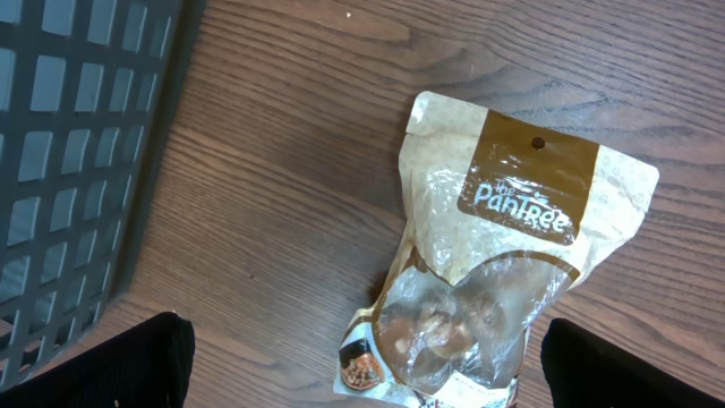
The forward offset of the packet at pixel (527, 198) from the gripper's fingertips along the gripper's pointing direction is 12.0 centimeters.
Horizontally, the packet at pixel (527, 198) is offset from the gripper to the right.
